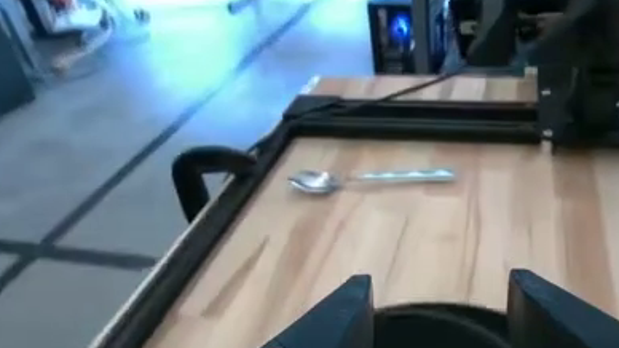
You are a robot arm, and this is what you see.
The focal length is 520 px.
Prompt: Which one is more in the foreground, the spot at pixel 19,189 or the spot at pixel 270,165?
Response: the spot at pixel 270,165

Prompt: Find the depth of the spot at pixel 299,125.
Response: approximately 0.63 meters

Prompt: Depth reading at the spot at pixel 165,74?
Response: approximately 3.13 meters

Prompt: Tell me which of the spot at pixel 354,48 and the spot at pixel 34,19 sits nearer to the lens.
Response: the spot at pixel 354,48

